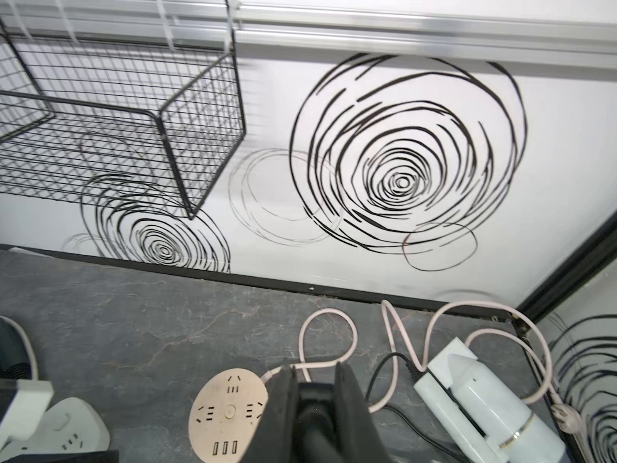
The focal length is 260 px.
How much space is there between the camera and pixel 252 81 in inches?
12.99

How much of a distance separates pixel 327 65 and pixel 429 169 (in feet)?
0.632

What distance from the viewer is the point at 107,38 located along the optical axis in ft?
0.941

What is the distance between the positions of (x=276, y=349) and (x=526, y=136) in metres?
0.466

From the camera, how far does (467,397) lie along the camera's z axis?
35.8 cm

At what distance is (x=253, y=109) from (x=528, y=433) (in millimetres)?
525

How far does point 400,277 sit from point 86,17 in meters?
0.566

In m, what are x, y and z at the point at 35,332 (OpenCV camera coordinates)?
(-0.478, 0.166, 0.466)

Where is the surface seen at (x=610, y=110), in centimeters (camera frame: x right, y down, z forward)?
(34.3, -12.8, 28.3)

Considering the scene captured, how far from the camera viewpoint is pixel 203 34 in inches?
10.46

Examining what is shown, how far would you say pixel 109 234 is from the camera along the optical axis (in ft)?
1.885

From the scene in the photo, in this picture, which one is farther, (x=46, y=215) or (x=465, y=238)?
(x=46, y=215)

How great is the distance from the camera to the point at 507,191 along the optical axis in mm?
367

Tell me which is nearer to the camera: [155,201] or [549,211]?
[549,211]

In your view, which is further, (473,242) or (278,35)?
(473,242)

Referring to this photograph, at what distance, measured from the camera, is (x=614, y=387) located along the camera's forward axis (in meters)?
0.358

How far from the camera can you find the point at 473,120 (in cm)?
31.4
